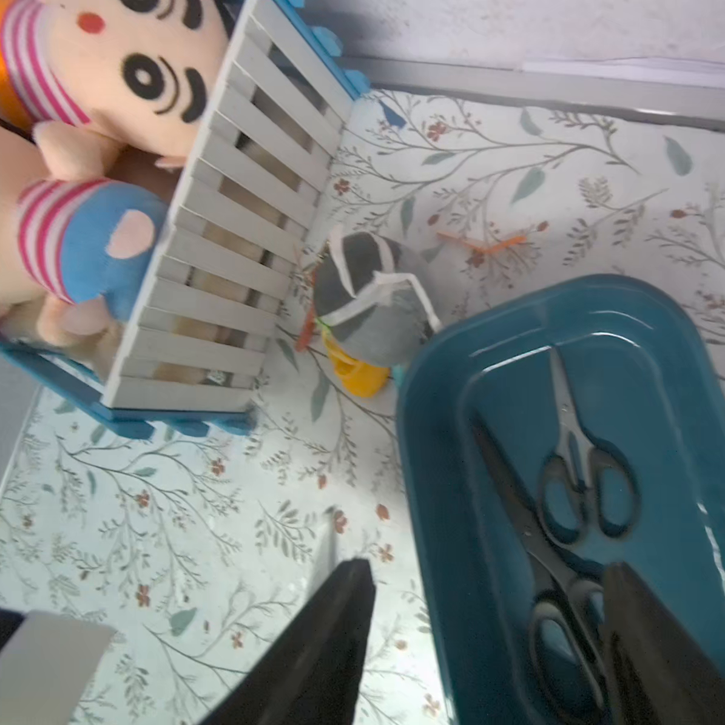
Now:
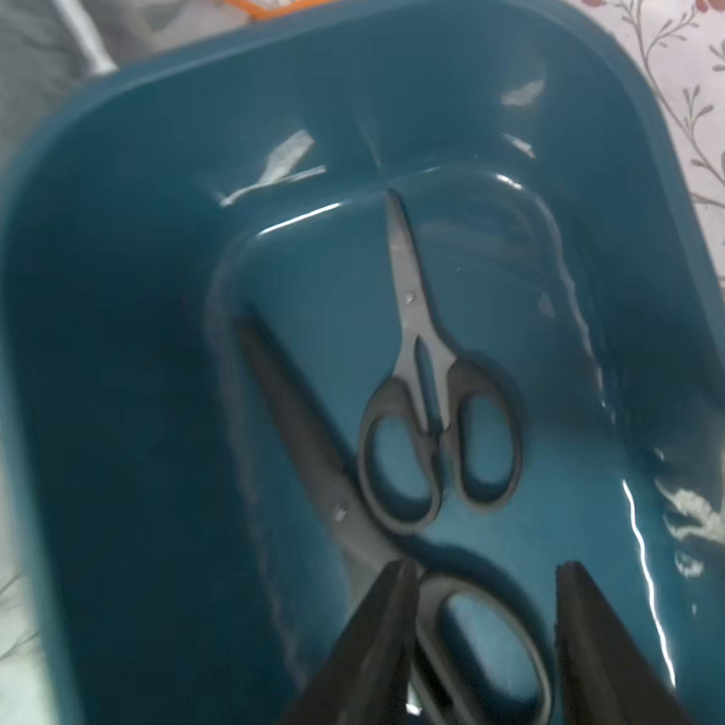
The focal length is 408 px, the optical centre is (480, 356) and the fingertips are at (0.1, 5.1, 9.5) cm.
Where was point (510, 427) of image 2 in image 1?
[630, 489]
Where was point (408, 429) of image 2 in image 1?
[565, 487]
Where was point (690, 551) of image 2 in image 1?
out of view
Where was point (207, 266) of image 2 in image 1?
[458, 391]
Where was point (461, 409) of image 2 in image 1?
[597, 476]
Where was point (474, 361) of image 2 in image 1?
[605, 448]
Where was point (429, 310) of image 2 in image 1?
[576, 416]
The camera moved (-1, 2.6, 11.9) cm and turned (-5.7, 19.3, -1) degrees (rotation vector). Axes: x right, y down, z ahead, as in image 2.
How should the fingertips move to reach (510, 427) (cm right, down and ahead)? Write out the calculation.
Same point in image 1: (630, 489)
Lens distortion: small
Corrected for the turn = (630, 489) rotated by (5.7, -19.3, 1) degrees = (483, 440)
Shift in x = 483 - 510 = -27 px
Pixels from centre = 483 - 480 = 3 px
Depth = (focal length * move right - pixels from centre * move ahead) / shift = (408 * (-1) - 3 * 11.9) / (-27) = (-408 - 35.7) / (-27) = -443.7 / (-27) = 16.4 cm
Right of the camera: about 1.2 cm
Down from the camera: about 2.6 cm
From the fingertips = (right, down, depth) - fingertips = (1.2, 2.6, 16.4) - (0.1, 5.1, 9.5) = (1.1, -2.5, 6.9) cm
Between the fingers? no
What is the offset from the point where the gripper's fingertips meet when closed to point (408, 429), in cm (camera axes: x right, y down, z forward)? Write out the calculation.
Same point in image 1: (565, 487)
Lens distortion: small
Corrected for the turn = (565, 487) rotated by (5.7, -19.3, 1) degrees = (424, 442)
Shift in x = 424 - 408 = 16 px
Pixels from centre = 424 - 480 = -56 px
Depth = (focal length * move right - pixels from centre * move ahead) / shift = (408 * (-1) - (-56) * 11.9) / 16 = (-408 - (-666.4)) / 16 = 258.4 / 16 = 16.1 cm
Right of the camera: about -2.9 cm
Down from the camera: about 2.7 cm
From the fingertips = (right, down, depth) - fingertips = (-2.9, 2.7, 16.1) - (0.1, 5.1, 9.5) = (-3.0, -2.4, 6.6) cm
Between the fingers? no
